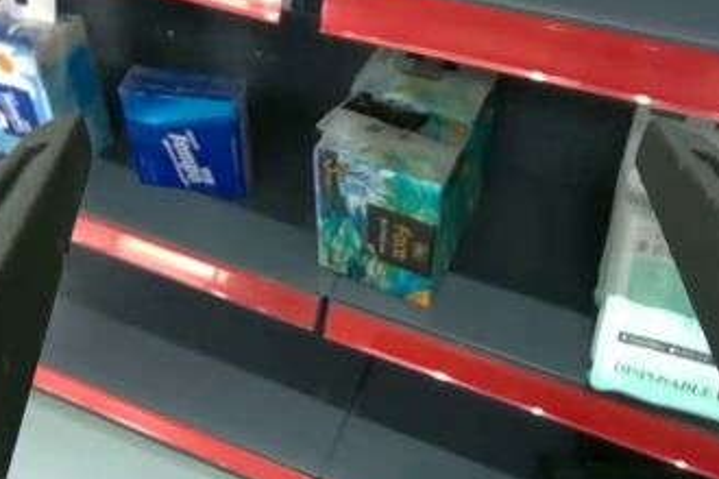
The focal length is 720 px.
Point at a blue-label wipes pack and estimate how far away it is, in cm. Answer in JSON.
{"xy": [181, 107], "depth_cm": 79.7}
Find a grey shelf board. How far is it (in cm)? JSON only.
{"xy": [197, 223], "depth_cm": 85.0}
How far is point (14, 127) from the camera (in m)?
0.866
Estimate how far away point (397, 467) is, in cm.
99.2
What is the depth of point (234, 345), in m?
1.125
